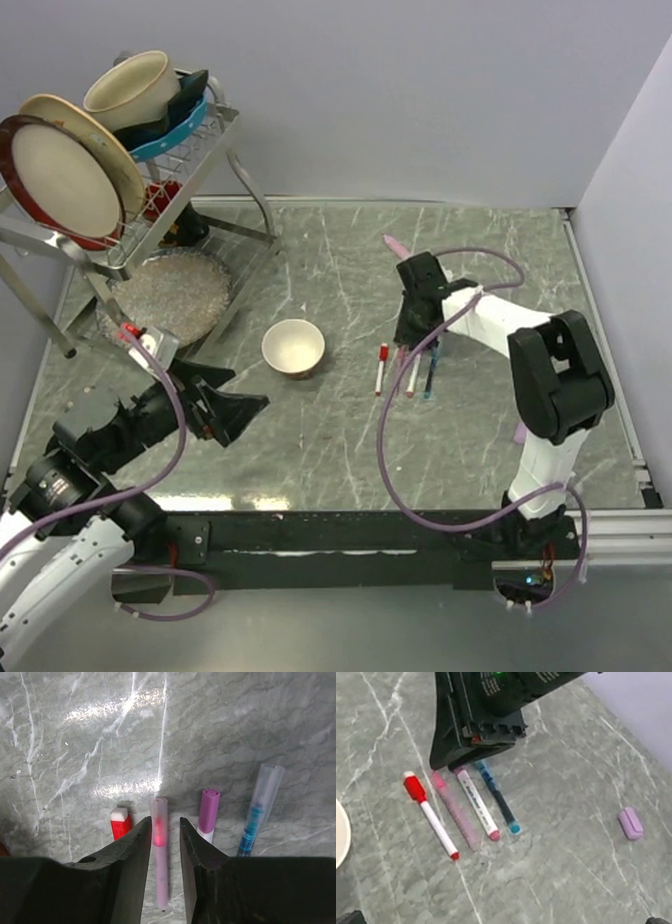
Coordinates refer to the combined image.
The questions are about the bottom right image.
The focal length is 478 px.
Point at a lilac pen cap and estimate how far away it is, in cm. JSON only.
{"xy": [631, 824], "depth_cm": 64.1}
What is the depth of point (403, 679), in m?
0.603
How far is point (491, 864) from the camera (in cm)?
51.1
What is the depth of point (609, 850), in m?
0.612
